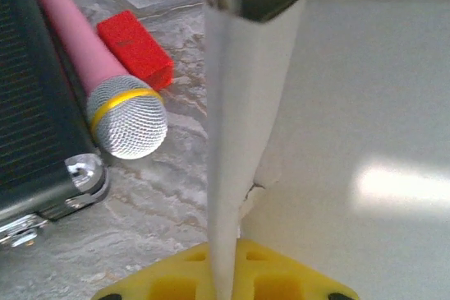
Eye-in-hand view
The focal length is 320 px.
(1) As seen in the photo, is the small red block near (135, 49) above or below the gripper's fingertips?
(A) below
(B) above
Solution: B
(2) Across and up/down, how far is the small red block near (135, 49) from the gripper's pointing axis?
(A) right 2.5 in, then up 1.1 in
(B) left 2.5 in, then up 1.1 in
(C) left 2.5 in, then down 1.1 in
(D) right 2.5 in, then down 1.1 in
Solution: B
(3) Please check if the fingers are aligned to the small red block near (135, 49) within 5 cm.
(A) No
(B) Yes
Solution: A
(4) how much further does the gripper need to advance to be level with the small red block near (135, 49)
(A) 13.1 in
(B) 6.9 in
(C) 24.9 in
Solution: B
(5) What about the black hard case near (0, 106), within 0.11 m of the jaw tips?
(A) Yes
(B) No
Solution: B
